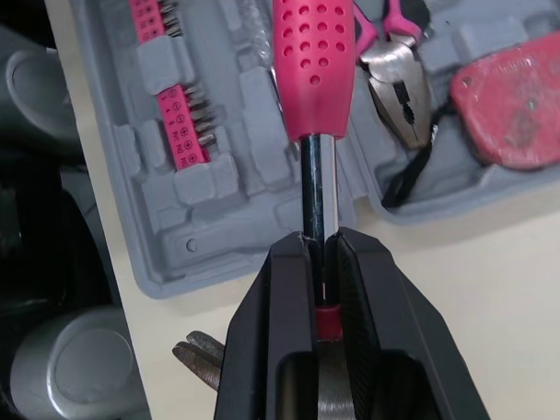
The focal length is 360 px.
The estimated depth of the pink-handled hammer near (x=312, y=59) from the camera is 0.09 metres.
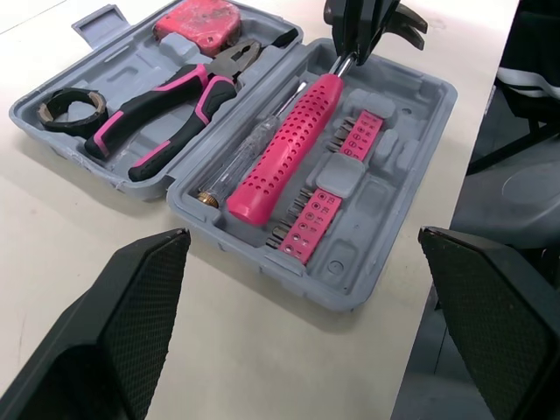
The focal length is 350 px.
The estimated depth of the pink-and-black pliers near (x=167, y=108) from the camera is 0.24 metres.
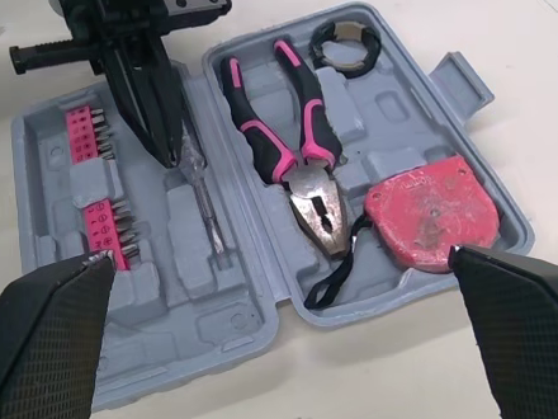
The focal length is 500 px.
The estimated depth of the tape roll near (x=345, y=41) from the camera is 0.34 metres.
